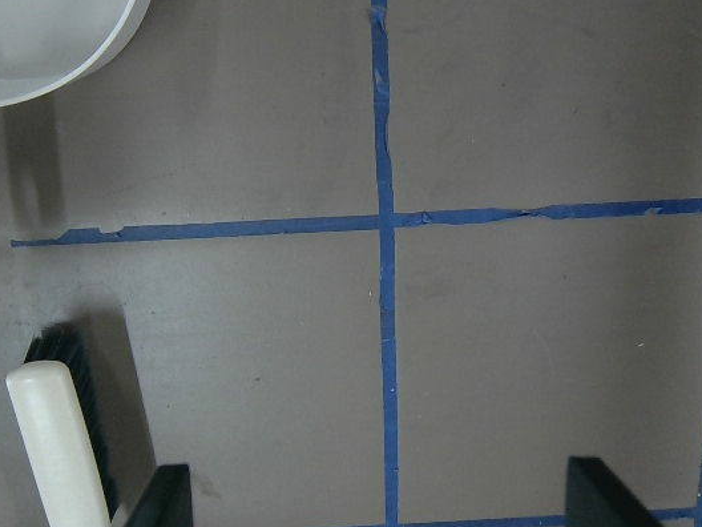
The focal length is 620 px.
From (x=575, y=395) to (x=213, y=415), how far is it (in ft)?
0.857

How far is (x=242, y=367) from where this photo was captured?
0.436 meters

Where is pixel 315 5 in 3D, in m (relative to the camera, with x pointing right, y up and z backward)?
(-0.022, 0.158, -0.376)

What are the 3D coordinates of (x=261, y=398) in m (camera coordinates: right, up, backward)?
(-0.064, -0.097, -0.443)

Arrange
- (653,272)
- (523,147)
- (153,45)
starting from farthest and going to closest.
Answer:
(653,272) > (523,147) > (153,45)

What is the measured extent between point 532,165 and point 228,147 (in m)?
0.199

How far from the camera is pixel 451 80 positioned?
1.286 feet

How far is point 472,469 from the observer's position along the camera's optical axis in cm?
46.6

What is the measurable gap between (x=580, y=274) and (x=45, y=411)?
36.0cm

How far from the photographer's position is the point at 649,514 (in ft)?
0.396

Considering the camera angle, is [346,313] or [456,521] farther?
[456,521]

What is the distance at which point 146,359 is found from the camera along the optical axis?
0.431 m

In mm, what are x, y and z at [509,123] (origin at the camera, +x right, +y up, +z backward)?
(102, 90, -401)

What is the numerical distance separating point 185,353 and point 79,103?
180mm

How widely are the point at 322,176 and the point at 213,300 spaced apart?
11.3cm

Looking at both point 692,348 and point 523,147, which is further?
point 692,348

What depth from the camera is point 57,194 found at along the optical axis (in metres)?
0.398

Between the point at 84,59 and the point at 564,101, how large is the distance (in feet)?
0.997

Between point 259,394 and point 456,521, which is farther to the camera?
point 456,521

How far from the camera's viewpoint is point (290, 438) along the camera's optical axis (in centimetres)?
45.2

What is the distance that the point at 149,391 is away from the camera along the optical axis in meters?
0.437

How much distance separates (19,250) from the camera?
0.406 meters

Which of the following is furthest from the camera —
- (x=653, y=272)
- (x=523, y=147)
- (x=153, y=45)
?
(x=653, y=272)
